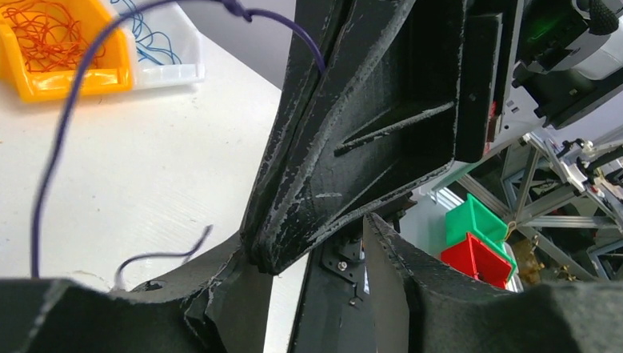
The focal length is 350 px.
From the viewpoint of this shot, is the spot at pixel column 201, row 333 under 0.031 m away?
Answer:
No.
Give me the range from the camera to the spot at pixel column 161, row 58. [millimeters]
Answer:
551 mm.
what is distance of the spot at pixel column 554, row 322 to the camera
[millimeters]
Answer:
32 mm.
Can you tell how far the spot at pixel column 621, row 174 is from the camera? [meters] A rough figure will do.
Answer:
2.04 m.
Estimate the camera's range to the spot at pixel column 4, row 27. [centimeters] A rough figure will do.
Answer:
34 cm.
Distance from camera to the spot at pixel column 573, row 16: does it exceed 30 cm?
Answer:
No.
